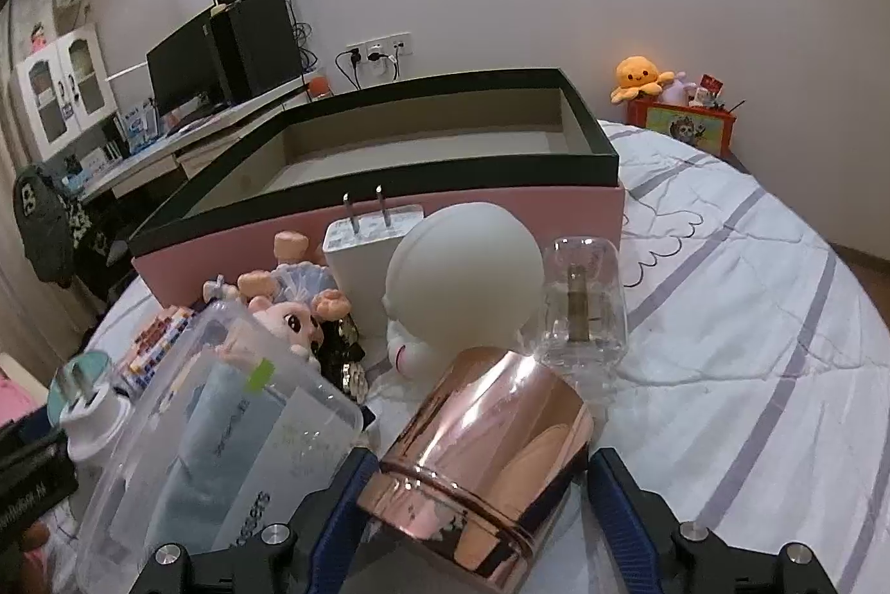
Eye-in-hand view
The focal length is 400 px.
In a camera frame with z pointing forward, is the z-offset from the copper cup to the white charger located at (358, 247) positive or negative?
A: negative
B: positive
B
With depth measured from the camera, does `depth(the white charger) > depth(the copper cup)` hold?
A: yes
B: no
A
